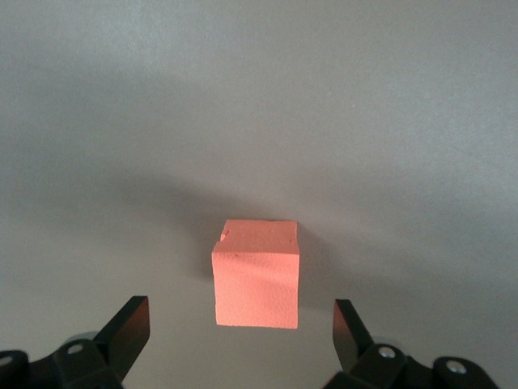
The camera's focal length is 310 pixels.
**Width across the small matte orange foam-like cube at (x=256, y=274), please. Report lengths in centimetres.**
Maybe 5.8 centimetres.

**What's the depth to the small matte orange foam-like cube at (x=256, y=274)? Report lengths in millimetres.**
I'd say 212 millimetres.

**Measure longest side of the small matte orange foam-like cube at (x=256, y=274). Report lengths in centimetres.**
Around 8.2 centimetres, longest side.

